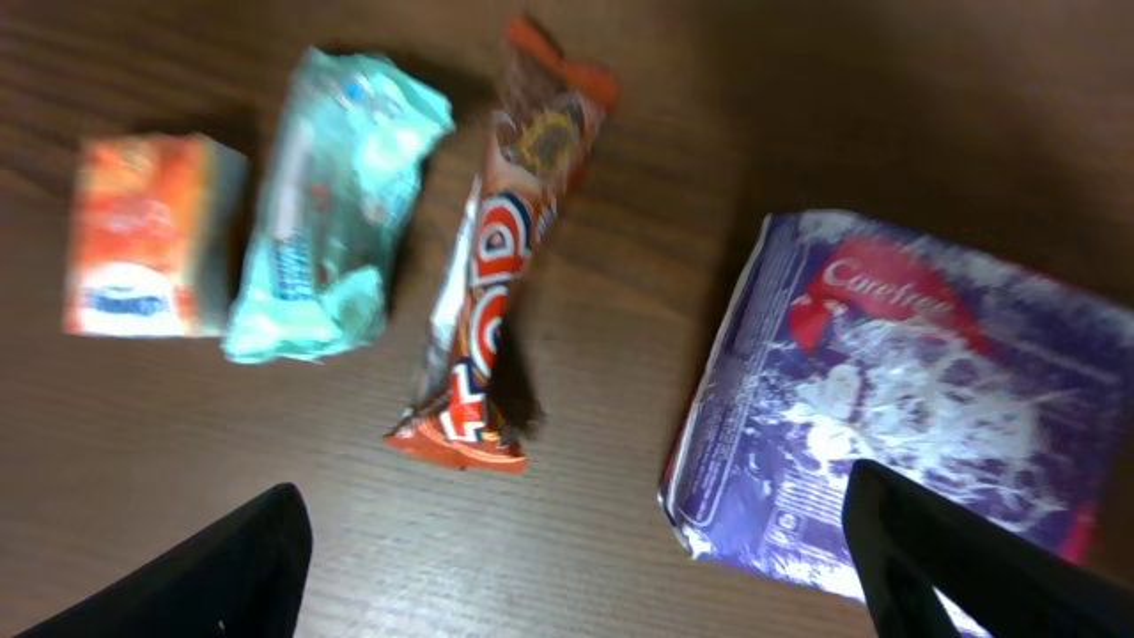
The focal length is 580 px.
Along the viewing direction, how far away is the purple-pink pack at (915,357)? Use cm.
17.5
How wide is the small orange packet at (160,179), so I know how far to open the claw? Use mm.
54
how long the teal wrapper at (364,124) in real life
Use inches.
4.3
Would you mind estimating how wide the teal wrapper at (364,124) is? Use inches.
2.0
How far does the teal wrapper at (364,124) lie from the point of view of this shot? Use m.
0.197
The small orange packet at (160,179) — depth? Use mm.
203
